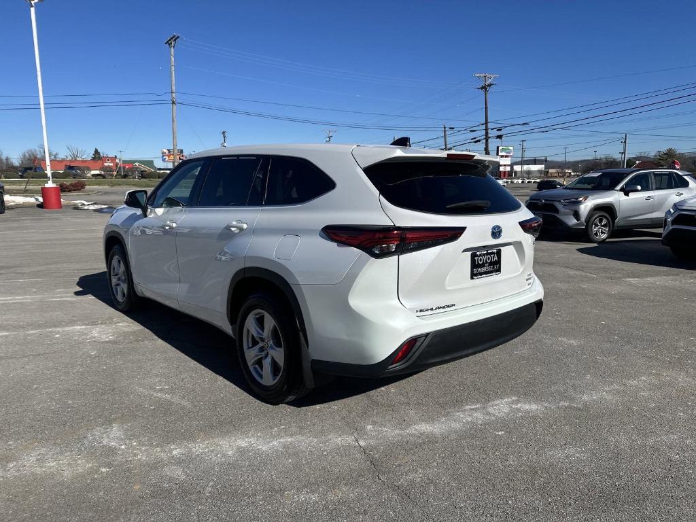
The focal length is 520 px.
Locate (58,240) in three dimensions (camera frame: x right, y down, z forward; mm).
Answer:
(-7071, -507, 12766)

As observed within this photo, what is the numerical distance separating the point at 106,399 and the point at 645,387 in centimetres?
394

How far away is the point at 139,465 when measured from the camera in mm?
2873

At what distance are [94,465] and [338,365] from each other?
4.76 ft

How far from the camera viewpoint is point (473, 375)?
4129mm

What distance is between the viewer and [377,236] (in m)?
2.93

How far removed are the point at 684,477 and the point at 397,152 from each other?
2.37 m

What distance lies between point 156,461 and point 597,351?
3760mm

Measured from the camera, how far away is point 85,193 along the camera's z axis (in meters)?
42.4

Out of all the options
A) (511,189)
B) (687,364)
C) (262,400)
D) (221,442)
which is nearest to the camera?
(221,442)

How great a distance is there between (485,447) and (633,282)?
19.0 ft

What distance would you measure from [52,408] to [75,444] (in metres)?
0.61

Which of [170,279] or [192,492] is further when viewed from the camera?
[170,279]

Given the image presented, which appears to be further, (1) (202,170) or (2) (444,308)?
(1) (202,170)

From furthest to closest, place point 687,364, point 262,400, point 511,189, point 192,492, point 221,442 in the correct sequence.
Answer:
point 511,189 → point 687,364 → point 262,400 → point 221,442 → point 192,492

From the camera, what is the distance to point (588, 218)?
11.8 m

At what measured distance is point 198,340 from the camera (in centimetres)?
502

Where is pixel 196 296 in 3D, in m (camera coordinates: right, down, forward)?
(-1.26, 0.30, 4.34)

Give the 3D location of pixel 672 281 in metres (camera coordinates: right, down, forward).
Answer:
(4.78, 0.31, 7.70)

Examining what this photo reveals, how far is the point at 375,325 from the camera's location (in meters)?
2.95

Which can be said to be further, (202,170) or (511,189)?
(511,189)

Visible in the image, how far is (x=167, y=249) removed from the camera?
4707mm

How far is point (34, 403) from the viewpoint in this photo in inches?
143
